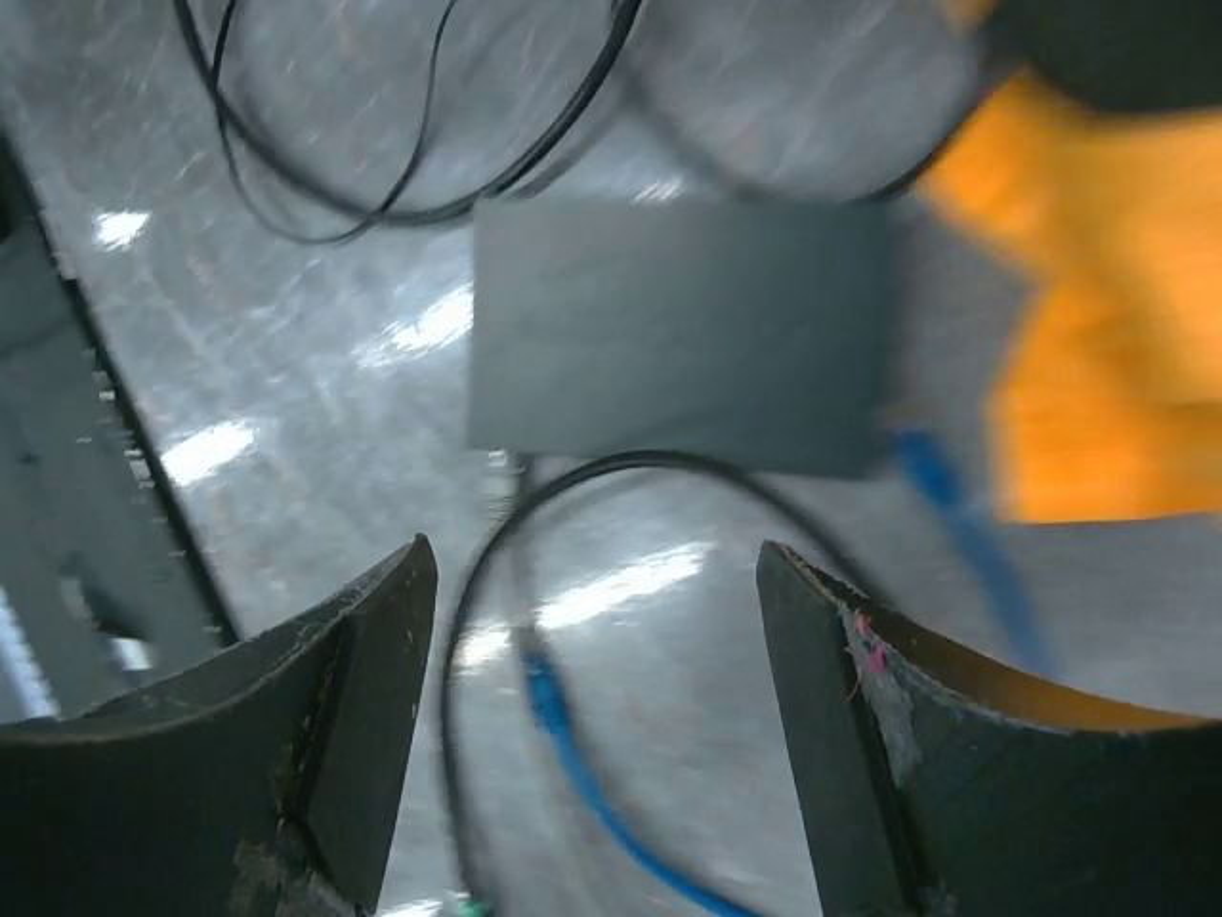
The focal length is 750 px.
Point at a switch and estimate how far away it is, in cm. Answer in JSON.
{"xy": [678, 356], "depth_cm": 28.3}
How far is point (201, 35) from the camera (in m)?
0.34
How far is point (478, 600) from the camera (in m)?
0.34
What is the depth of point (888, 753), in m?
0.08
